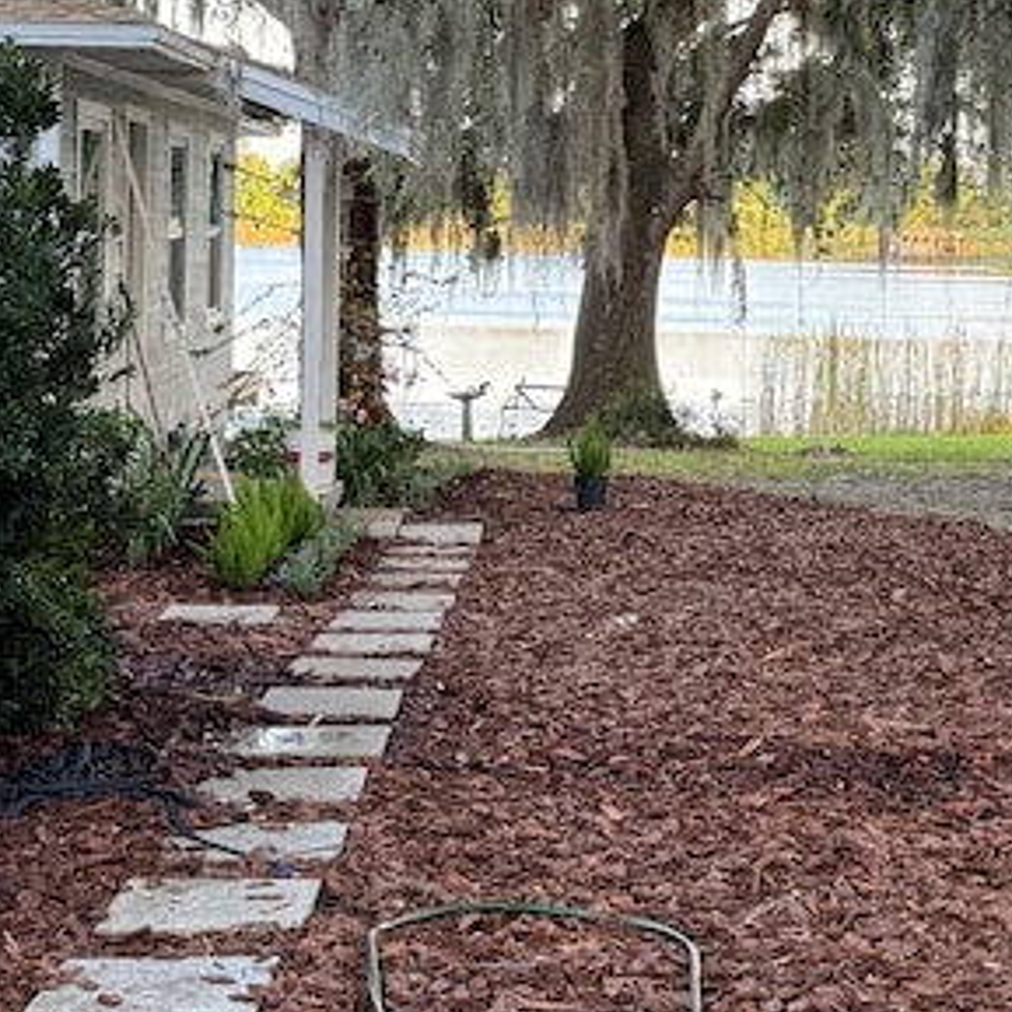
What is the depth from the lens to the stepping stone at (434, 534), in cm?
906.2
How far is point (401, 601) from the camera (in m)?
7.221
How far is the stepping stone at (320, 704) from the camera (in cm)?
548.8
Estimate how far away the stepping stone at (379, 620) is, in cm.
679.3
